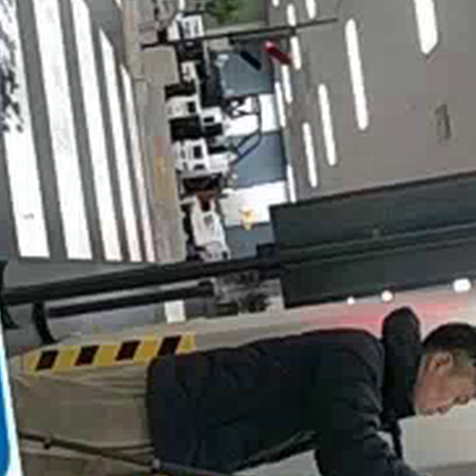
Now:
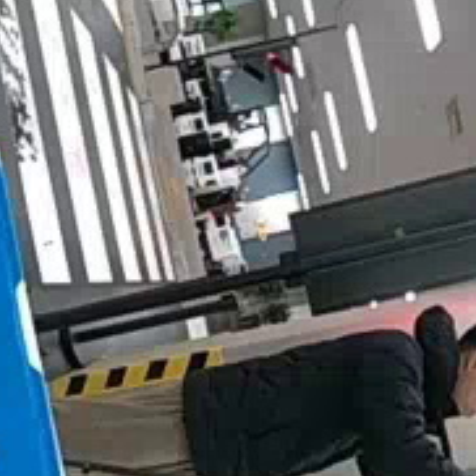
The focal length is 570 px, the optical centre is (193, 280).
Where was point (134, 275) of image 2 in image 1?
[115, 255]
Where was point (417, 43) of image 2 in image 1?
[413, 43]
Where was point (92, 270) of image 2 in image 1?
[72, 247]
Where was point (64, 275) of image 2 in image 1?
[42, 250]
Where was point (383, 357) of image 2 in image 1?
[344, 356]
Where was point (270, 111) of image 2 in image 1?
[264, 99]
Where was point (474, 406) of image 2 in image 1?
[432, 406]
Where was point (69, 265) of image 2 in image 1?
[48, 240]
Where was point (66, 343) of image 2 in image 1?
[40, 318]
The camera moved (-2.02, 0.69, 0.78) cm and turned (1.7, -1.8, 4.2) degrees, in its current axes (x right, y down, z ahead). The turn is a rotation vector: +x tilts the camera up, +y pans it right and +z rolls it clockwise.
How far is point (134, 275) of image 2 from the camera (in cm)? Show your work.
Match in image 1: (115, 255)
Lens distortion: small
With the camera's turn undone = (115, 255) rotated by (-1.7, 1.8, -4.2) degrees = (132, 277)
Shift in x = 132 - 134 = -2 px, too small to triangulate
Depth by eye ≈ 459.1 cm
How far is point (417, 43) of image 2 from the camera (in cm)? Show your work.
Match in image 1: (413, 43)
Lens distortion: small
With the camera's turn undone = (413, 43) rotated by (-1.7, 1.8, -4.2) degrees = (414, 44)
Shift in x = 414 - 417 = -3 px, too small to triangulate
Depth by eye ≈ 442.0 cm
